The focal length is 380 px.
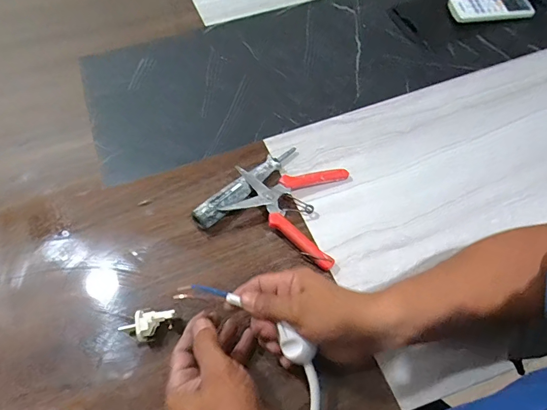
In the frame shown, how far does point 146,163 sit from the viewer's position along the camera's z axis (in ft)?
1.814

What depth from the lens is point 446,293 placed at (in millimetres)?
351

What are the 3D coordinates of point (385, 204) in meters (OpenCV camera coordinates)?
(0.145, 0.000, 0.490)

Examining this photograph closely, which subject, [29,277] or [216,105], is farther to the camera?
[216,105]

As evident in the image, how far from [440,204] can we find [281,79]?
1.063ft

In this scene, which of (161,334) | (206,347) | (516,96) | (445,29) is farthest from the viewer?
(445,29)

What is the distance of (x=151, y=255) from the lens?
0.467m

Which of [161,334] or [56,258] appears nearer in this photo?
[161,334]

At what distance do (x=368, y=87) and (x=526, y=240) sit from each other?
0.338m

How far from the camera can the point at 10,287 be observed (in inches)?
17.83

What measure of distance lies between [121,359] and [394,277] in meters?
0.309

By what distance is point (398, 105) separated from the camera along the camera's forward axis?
58.1 centimetres

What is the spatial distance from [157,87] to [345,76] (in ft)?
1.017

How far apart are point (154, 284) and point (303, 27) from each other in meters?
0.511

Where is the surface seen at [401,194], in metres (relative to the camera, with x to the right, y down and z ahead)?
(0.168, -0.013, 0.498)

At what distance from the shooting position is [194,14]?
0.727 meters

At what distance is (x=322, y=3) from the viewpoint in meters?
0.736

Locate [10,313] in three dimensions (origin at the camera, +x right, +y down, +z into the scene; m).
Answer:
(-0.291, 0.121, 0.437)

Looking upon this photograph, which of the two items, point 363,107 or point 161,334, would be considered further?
point 363,107

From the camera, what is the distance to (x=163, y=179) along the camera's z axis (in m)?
0.528

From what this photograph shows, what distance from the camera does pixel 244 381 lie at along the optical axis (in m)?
0.304

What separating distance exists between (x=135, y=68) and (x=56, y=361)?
465 millimetres

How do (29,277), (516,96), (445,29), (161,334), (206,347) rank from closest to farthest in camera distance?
1. (206,347)
2. (161,334)
3. (29,277)
4. (516,96)
5. (445,29)
